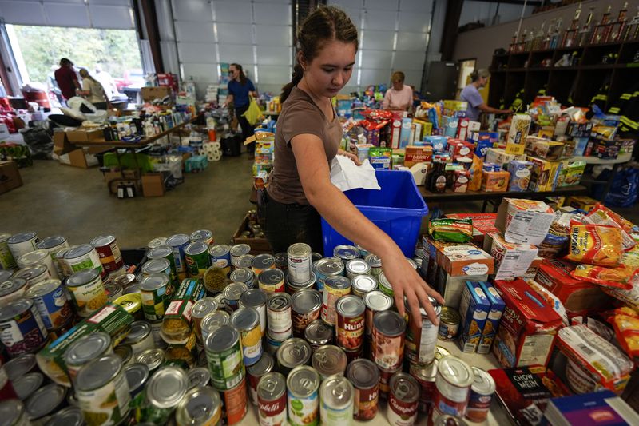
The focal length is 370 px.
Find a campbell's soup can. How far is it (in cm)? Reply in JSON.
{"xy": [364, 388], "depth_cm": 73.2}
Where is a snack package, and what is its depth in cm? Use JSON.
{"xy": [595, 244], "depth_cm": 101.9}
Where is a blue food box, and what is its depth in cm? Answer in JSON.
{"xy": [491, 317], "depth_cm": 90.5}
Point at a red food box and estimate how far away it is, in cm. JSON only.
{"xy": [525, 326], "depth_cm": 83.1}
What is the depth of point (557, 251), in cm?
108.6
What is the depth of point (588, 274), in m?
0.976
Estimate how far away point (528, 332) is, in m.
0.828
